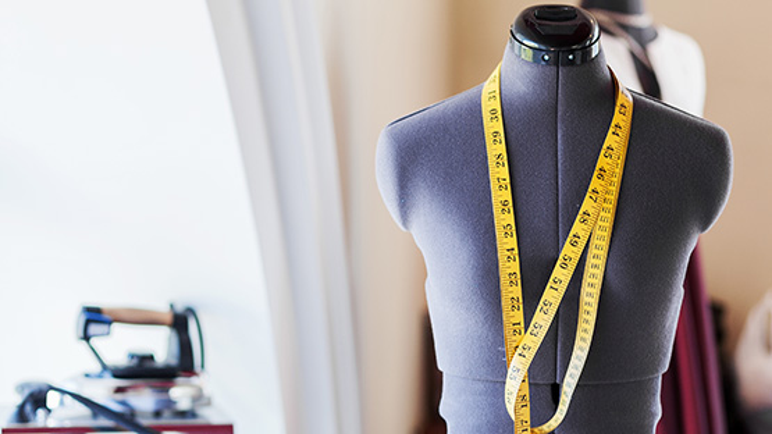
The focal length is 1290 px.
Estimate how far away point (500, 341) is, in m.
1.638
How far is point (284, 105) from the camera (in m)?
2.175
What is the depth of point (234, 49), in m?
2.054
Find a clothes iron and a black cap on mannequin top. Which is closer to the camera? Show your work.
Clothes iron: pixel (143, 369), depth: about 212.0 cm
Black cap on mannequin top: pixel (555, 35), depth: about 159.2 cm
Compare the depths: 159.2 < 212.0
Closer to the camera: black cap on mannequin top
